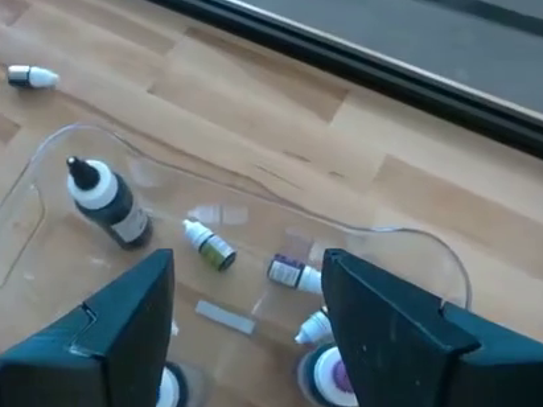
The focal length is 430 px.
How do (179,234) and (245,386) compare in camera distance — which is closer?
(245,386)

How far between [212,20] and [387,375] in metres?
0.422

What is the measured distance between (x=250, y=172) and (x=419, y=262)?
0.148 m

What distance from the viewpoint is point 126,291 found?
3.07 inches

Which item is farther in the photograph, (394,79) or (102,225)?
(394,79)

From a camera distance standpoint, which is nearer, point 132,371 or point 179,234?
point 132,371

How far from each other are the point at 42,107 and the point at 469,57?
142.3cm

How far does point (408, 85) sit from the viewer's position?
1.275ft

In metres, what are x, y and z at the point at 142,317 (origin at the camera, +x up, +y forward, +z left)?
(-0.020, 0.072, 0.022)

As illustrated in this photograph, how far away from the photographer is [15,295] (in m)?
0.318

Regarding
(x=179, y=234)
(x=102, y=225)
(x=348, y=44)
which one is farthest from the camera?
(x=348, y=44)

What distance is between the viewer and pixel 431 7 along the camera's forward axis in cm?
154.9

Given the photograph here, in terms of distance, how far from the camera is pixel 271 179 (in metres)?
0.364

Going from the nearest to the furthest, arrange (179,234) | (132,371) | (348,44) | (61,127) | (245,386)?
1. (132,371)
2. (245,386)
3. (179,234)
4. (61,127)
5. (348,44)

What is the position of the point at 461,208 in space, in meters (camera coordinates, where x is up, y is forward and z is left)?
(-0.003, 0.356, -0.146)

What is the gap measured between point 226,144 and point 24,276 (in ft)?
0.655

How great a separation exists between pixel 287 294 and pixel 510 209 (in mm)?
185

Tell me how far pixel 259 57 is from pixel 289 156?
112 millimetres

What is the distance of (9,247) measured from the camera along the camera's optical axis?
33.3cm

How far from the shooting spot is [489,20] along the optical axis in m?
1.525

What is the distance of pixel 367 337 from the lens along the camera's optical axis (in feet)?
0.284

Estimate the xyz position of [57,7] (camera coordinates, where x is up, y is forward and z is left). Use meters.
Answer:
(0.214, 0.441, 0.233)

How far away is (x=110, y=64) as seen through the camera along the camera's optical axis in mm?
411
